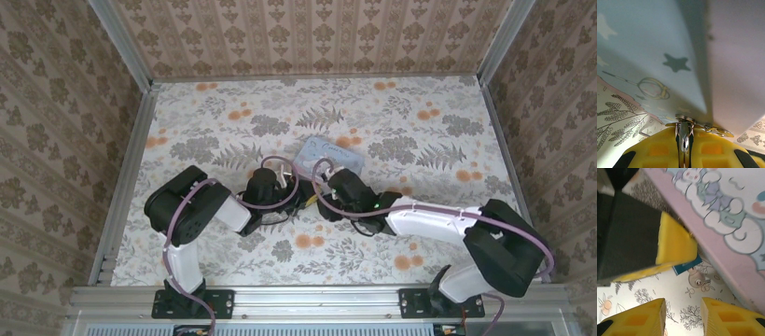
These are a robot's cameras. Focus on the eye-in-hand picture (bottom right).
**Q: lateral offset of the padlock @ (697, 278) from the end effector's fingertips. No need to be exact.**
right by 17 mm

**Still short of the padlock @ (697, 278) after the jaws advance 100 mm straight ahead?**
nope

